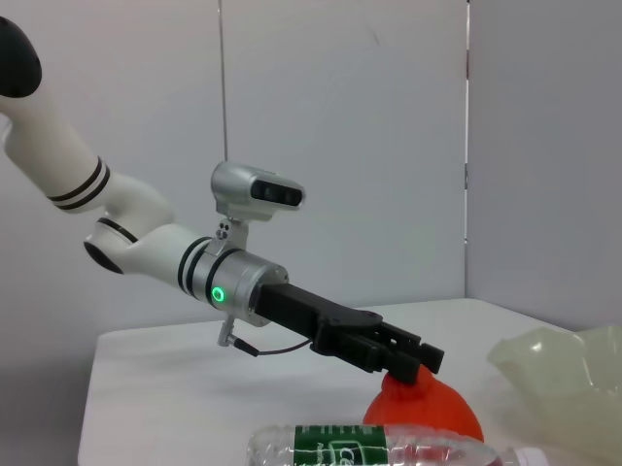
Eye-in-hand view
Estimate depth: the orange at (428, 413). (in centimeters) 42.0
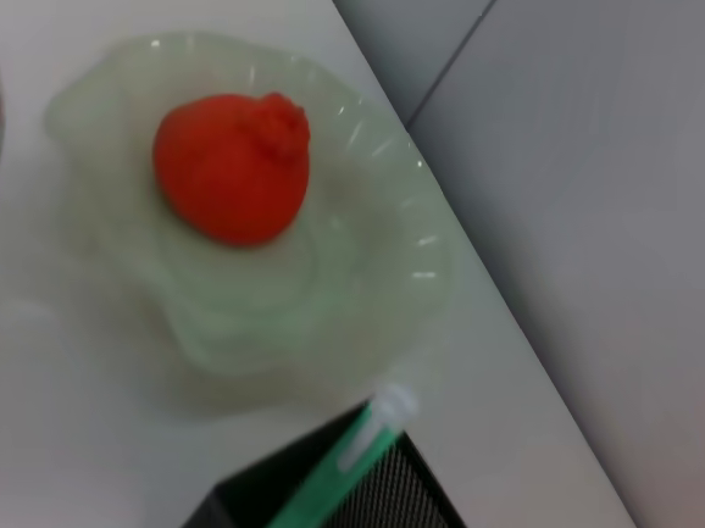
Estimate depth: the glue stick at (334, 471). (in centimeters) 25.6
